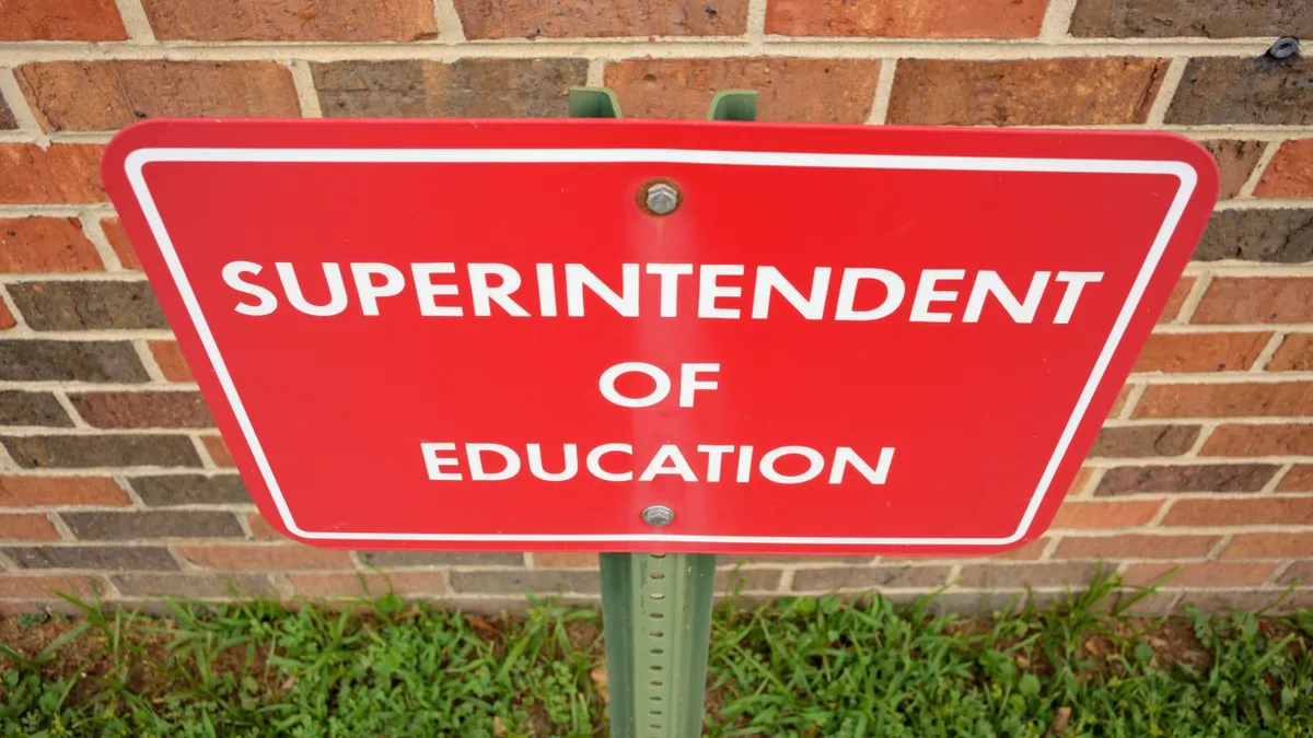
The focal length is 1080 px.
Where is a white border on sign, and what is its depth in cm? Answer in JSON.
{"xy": [645, 156], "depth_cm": 48.1}
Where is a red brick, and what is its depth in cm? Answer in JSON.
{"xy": [153, 91], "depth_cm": 73.8}
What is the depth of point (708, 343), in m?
0.545
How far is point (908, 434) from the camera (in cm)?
59.4
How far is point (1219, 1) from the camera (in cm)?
70.9
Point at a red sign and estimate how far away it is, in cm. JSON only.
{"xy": [657, 326], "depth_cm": 53.8}
